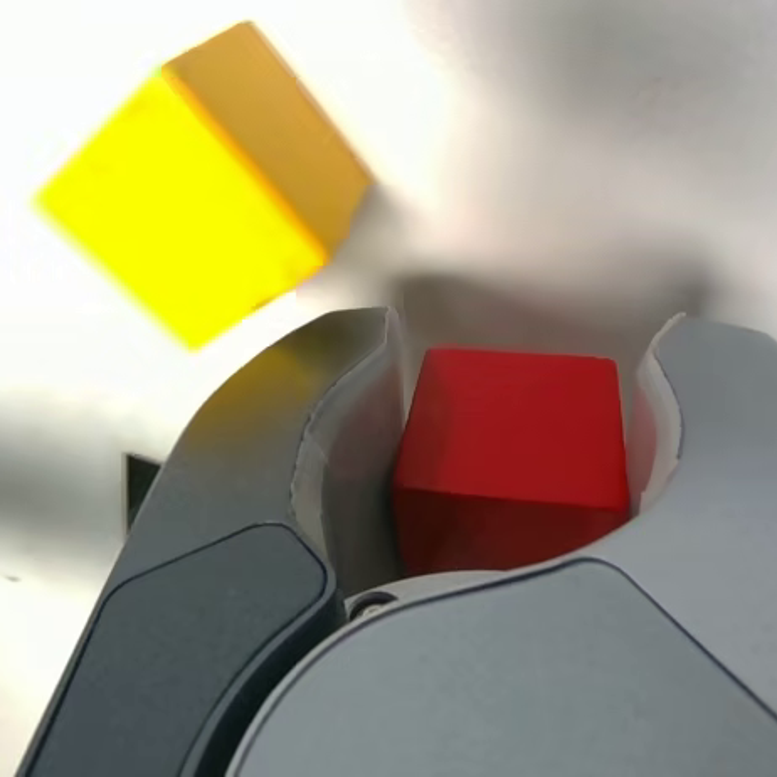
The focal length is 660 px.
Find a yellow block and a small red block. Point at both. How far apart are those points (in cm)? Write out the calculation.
Yellow block: pixel (219, 189), depth ≈ 11.1 cm
Small red block: pixel (510, 478), depth ≈ 10.7 cm
Offset across the image ≈ 6.9 cm
Depth offset = 11.1 − 10.7 = 0.4 cm
Straight-line distance = √(offset across the image² + depth offset²) = √(6.9² + 0.4²) = 6.9 cm
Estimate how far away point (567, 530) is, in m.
0.106
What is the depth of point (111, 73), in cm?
14.2
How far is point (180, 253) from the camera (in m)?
0.120
